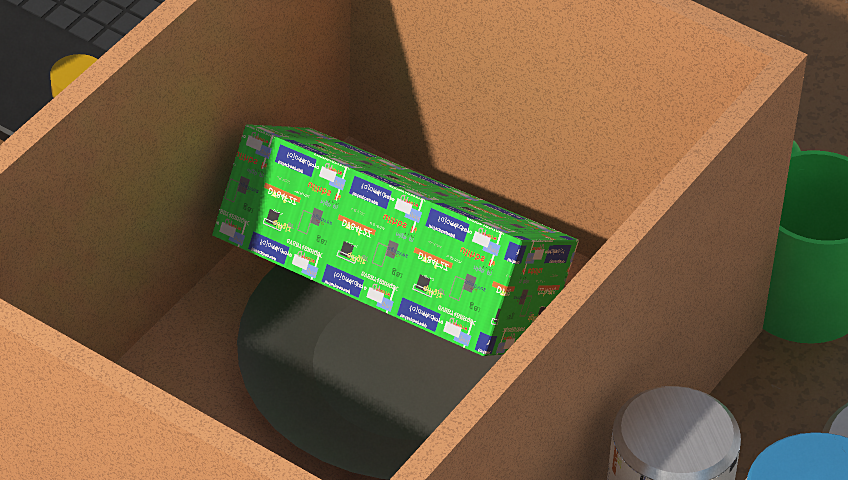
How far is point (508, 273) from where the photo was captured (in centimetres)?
165.9

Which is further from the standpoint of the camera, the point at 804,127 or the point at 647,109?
the point at 804,127

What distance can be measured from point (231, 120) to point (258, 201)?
51mm

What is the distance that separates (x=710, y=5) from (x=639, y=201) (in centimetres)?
26.3

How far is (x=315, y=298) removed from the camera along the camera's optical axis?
5.874 ft

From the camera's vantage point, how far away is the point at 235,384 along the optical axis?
175.6cm

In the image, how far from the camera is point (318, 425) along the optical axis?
5.650 ft

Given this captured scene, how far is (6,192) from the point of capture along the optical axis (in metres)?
1.575

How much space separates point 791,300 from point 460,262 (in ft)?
0.709

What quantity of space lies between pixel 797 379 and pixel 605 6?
0.252 meters

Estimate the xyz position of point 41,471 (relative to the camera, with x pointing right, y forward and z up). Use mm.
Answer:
(-193, 1556, -117)

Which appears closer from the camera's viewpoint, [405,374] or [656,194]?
[656,194]

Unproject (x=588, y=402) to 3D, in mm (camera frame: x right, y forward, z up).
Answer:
(85, 1587, -83)

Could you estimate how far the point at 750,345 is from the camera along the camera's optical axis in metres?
1.792

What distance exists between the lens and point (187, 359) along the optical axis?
5.801ft

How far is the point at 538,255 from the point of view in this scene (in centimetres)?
167.7

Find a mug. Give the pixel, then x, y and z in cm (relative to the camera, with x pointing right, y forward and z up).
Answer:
(811, 264), at (21.9, 174.7, -1.4)

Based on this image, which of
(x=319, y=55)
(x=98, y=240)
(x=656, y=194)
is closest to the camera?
(x=656, y=194)
